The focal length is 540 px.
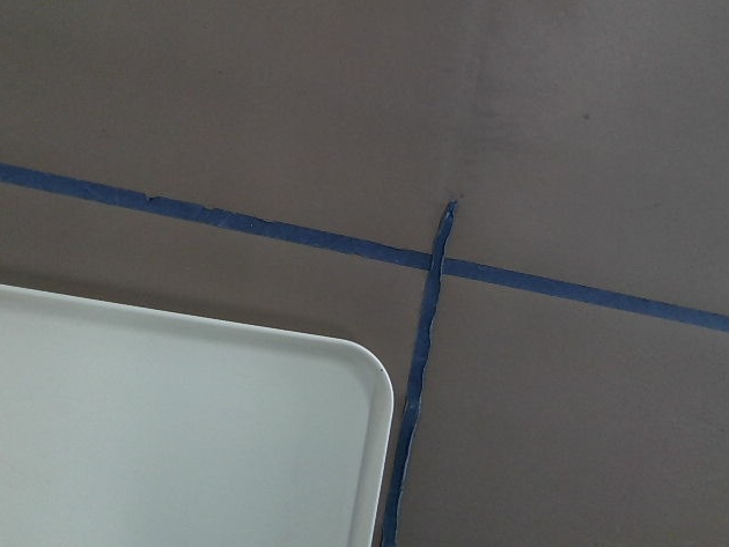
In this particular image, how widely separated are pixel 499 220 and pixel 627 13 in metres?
0.164

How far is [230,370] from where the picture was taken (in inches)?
11.62

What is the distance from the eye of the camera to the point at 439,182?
321 mm

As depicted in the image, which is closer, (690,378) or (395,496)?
(395,496)

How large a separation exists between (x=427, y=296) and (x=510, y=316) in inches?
2.08

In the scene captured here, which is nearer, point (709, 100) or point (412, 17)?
point (412, 17)

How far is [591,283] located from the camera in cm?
33.2

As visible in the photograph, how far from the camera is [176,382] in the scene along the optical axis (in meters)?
0.291

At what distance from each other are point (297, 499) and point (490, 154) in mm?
229

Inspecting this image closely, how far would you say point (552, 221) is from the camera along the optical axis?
331 mm

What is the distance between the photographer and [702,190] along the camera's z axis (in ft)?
1.140

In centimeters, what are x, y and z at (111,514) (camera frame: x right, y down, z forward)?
(-13.3, 12.7, 28.2)

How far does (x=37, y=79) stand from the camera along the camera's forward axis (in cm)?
29.1

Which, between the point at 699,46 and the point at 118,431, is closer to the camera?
the point at 118,431

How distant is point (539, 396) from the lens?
1.061 ft

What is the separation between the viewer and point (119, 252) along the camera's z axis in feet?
0.958

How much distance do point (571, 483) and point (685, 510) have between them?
0.080m

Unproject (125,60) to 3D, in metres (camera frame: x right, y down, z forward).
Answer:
(-0.132, -0.118, 0.298)

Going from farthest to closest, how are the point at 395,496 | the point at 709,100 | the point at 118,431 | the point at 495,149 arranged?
the point at 709,100 → the point at 495,149 → the point at 395,496 → the point at 118,431

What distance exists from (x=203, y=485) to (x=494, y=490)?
166 mm

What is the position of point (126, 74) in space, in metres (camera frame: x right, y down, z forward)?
(-0.131, -0.110, 0.298)

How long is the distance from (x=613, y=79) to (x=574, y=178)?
7.1cm

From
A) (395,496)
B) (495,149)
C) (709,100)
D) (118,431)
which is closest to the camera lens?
(118,431)
